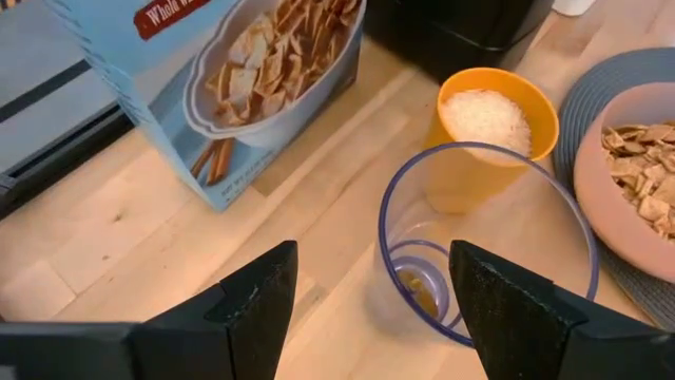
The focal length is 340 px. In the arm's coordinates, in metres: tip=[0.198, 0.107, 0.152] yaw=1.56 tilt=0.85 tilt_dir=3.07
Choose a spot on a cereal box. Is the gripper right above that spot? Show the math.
Cereal box: pixel (224, 70)
Spot straight below the gripper: (341, 324)
Gap right in the image ≈ -0.072 m
Gap up in the image ≈ 0.112 m
Image right, in the arm's axes = (cos(yaw), sin(yaw)) = (cos(1.56), sin(1.56)) = (0.011, 1.000)
Image up, in the arm's axes = (-sin(yaw), cos(yaw)) = (-1.000, 0.011)
Move = gap right · image right + gap up · image up = -0.072 · (0.011, 1.000) + 0.112 · (-1.000, 0.011) = (-0.113, -0.071) m
New position = tip + move = (0.198, 0.107) + (-0.113, -0.071) = (0.085, 0.036) m
Length of the move = √((-0.113)² + (-0.071)²) = 0.133 m
Lined up (within 0.02 m)? 0.133 ≥ 0.02, so no
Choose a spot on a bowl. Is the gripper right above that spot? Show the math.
Bowl: pixel (640, 106)
Spot straight below the gripper: (341, 324)
Gap right in the image ≈ 0.250 m
Gap up in the image ≈ 0.167 m
Image right, in the arm's axes = (cos(yaw), sin(yaw)) = (cos(1.56), sin(1.56)) = (0.011, 1.000)
Image up, in the arm's axes = (-sin(yaw), cos(yaw)) = (-1.000, 0.011)
Move = gap right · image right + gap up · image up = 0.250 · (0.011, 1.000) + 0.167 · (-1.000, 0.011) = (-0.164, 0.252) m
New position = tip + move = (0.198, 0.107) + (-0.164, 0.252) = (0.034, 0.359) m
Length of the move = √((-0.164)² + 0.252²) = 0.301 m
Lined up (within 0.02 m)? 0.301 ≥ 0.02, so no
